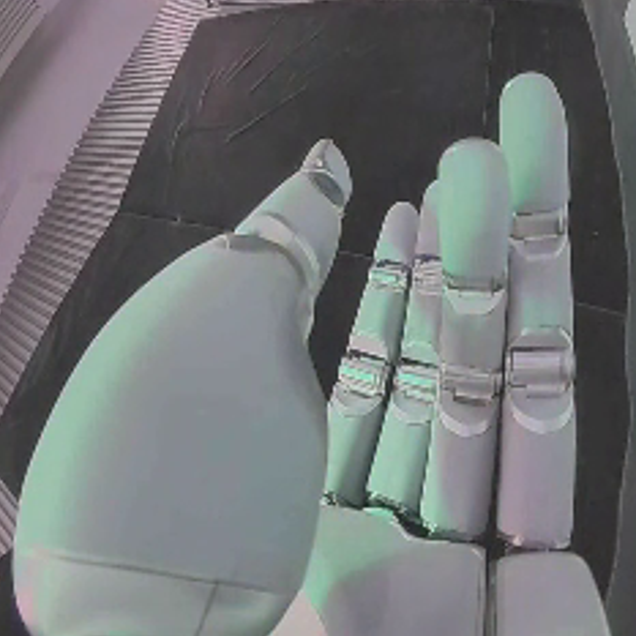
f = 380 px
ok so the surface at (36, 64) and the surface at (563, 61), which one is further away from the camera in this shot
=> surface at (36, 64)
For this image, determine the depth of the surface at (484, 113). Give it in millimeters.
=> 816
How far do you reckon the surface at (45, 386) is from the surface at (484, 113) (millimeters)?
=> 1274
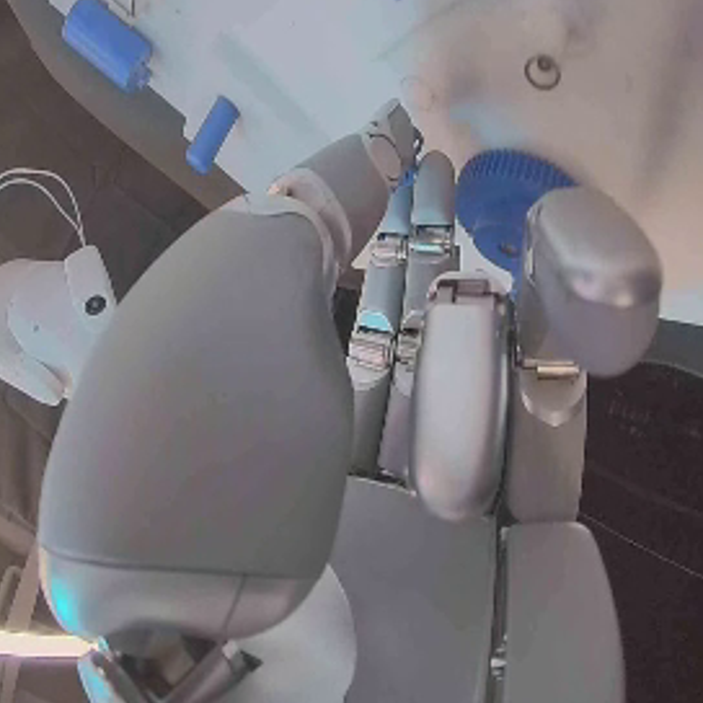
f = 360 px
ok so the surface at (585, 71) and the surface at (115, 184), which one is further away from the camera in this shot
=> surface at (115, 184)
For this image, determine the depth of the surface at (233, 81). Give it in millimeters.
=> 161
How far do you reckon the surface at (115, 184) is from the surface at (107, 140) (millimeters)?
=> 145
